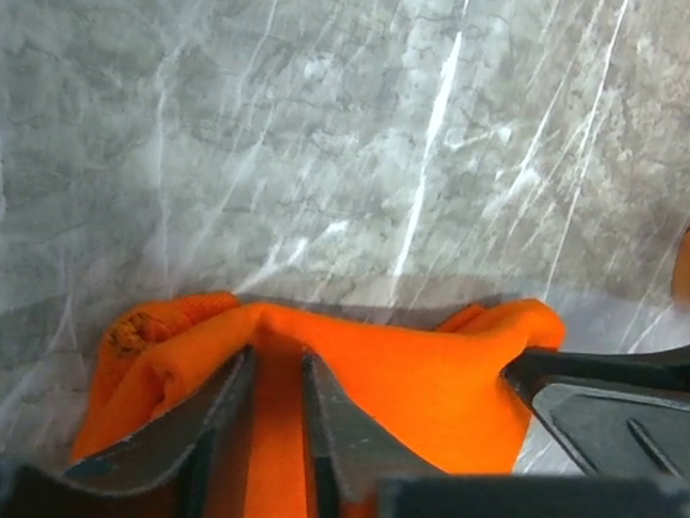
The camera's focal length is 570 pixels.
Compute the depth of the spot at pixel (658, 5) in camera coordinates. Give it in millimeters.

255 millimeters

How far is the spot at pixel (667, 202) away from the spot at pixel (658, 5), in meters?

0.12 meters

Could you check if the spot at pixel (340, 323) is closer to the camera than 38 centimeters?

yes

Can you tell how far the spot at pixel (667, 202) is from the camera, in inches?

13 inches

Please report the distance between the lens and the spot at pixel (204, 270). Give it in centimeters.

14 centimeters

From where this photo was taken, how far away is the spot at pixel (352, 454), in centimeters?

8 centimeters

